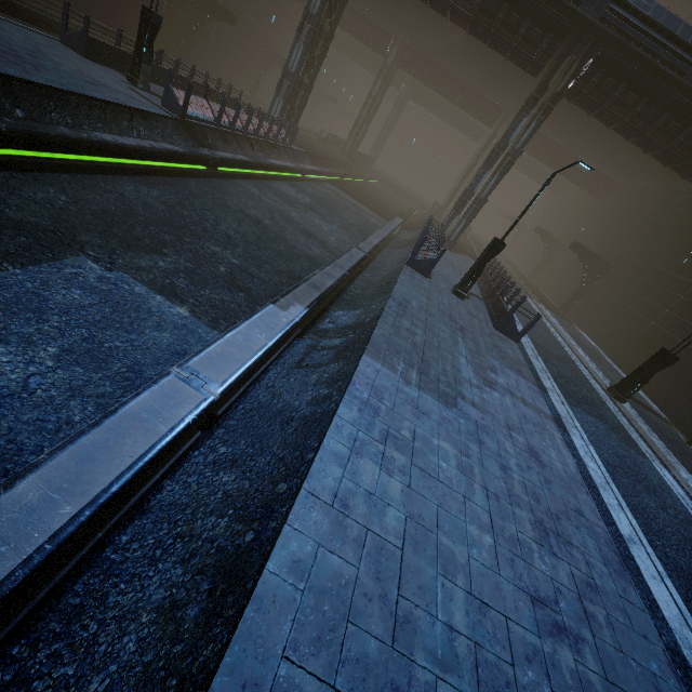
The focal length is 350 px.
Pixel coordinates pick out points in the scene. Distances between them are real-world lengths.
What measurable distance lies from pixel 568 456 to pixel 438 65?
134 feet

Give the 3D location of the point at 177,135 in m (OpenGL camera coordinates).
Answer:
(-6.28, 7.85, -12.92)

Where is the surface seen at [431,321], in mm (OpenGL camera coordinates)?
(2385, 675, -9602)

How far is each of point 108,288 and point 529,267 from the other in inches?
1910

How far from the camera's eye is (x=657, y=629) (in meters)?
4.51

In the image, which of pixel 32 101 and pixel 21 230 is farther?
pixel 32 101

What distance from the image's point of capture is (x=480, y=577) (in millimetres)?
3705

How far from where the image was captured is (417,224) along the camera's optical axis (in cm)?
3056

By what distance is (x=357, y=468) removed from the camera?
4.01 m

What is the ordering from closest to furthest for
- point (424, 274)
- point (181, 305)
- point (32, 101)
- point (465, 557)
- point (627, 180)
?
point (465, 557)
point (181, 305)
point (32, 101)
point (424, 274)
point (627, 180)

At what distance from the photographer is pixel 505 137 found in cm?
1988

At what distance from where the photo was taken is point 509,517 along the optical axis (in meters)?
4.74

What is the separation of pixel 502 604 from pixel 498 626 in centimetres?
25

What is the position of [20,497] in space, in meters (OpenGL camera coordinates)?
(-2.43, -1.13, -2.58)

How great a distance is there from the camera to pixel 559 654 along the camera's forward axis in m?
3.47

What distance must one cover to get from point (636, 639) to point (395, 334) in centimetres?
565

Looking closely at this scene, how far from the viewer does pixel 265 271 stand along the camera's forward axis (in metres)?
9.28

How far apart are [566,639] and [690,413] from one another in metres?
18.2

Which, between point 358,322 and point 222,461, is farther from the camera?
point 358,322

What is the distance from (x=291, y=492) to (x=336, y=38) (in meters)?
62.5

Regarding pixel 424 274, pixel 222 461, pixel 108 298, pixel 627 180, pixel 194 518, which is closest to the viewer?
pixel 194 518

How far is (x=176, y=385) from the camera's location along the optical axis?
4078 mm

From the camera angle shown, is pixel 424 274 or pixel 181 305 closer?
pixel 181 305
